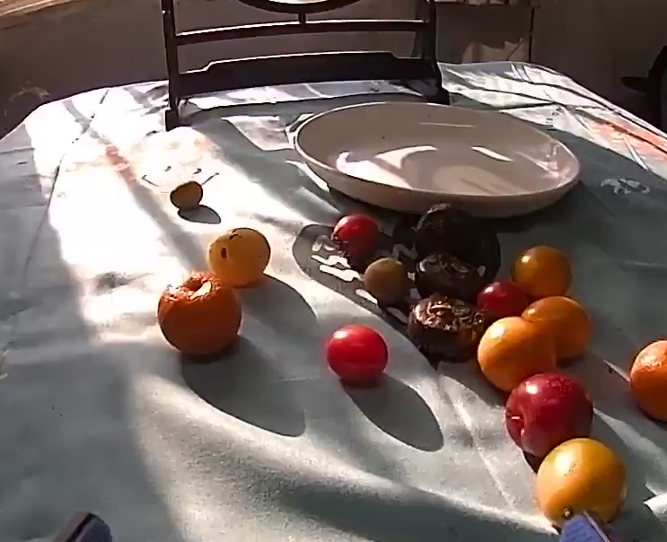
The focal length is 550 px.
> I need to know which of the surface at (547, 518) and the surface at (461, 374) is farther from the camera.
The surface at (461, 374)
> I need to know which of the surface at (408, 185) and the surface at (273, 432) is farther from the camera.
The surface at (408, 185)
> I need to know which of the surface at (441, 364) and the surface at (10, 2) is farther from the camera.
The surface at (10, 2)
